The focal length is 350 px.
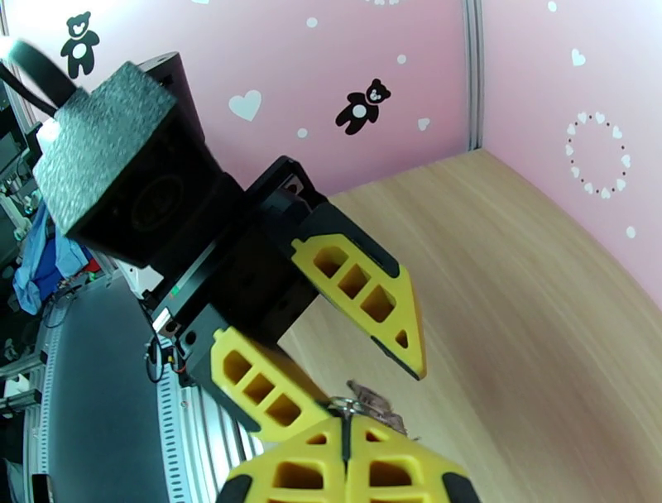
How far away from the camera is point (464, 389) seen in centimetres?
42.2

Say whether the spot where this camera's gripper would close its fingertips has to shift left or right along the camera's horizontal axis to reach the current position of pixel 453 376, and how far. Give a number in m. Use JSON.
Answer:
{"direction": "right", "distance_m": 0.150}

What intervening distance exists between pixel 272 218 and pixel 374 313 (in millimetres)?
52

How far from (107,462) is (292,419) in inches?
20.82

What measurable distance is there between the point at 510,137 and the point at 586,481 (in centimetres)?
75.4

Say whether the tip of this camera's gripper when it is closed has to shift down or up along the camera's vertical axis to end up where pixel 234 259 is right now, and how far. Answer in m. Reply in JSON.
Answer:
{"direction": "up", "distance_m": 0.049}

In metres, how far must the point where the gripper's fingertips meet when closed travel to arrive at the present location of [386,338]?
0.035

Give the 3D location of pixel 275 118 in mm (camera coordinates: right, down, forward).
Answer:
(-146, -306, 699)

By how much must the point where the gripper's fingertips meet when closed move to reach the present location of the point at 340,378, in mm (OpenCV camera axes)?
(-5, 116, 378)

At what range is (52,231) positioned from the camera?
2.392ft

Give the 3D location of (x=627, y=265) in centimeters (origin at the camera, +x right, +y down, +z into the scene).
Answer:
(55.3, 0.9, 49.0)

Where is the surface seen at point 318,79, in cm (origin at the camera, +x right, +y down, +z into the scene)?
(-5.2, -38.9, 67.5)

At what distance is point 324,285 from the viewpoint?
121mm

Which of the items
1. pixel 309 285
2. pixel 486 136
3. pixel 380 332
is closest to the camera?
pixel 380 332

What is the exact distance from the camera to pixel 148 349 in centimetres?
53.9

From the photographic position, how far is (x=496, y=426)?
1.233ft

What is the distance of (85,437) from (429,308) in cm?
64.7

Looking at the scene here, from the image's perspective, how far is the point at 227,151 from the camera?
704 mm

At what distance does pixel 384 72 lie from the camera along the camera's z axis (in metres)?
0.710

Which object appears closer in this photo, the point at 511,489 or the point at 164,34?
the point at 511,489

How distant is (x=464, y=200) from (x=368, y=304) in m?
0.644

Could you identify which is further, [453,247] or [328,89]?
[328,89]

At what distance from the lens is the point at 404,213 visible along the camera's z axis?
695 millimetres

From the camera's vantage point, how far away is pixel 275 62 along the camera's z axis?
61.9 cm

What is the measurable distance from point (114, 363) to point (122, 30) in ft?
2.138

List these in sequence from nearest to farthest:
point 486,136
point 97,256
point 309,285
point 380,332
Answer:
point 380,332, point 309,285, point 97,256, point 486,136

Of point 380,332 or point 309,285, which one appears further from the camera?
point 309,285
